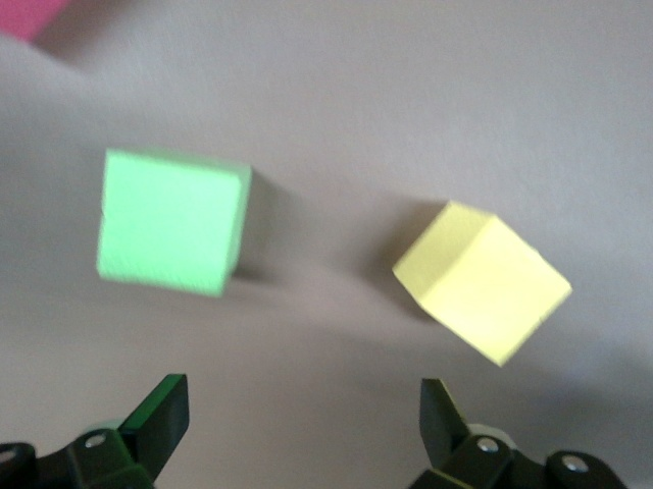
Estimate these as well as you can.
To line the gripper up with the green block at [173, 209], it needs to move six centimetres to the left.
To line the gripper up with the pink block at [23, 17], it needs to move fifteen centimetres to the left.
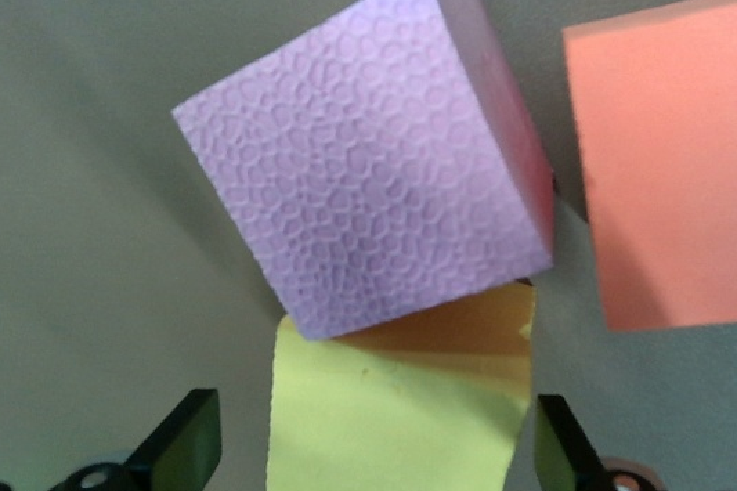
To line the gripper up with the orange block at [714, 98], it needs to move six centimetres to the right.
